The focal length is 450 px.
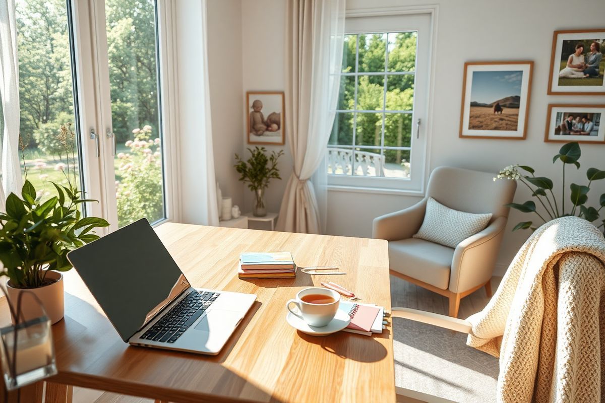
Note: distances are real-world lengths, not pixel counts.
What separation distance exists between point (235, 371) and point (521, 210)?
8.78ft

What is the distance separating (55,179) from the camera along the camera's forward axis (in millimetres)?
2127

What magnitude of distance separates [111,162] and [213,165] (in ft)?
2.77

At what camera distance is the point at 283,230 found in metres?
3.85

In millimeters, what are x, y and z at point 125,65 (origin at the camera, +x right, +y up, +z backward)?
(-1050, 807, -2652)

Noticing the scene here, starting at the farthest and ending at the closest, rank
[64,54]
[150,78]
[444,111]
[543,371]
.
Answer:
[444,111] > [150,78] > [64,54] > [543,371]

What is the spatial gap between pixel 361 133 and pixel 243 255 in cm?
258

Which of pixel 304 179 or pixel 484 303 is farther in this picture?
pixel 304 179

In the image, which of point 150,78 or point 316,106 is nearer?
point 150,78

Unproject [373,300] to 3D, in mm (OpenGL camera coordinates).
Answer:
(198, -277, -1247)

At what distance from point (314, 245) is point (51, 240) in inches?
37.2

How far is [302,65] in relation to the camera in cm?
367

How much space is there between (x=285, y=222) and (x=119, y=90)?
1794 mm

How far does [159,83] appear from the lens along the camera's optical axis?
3047mm

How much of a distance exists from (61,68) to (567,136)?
3.30 m

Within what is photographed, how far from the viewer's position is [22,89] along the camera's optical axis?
6.40 feet

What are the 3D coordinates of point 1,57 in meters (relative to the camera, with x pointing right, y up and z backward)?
(-1.12, 0.54, -1.66)

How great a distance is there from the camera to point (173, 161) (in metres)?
3.22

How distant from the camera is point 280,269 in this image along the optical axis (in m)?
1.41

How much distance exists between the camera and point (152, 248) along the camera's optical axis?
1219 mm

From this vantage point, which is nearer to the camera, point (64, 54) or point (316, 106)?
point (64, 54)

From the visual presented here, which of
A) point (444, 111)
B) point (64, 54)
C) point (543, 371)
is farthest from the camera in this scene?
point (444, 111)

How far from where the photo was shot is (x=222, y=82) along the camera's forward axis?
11.8ft
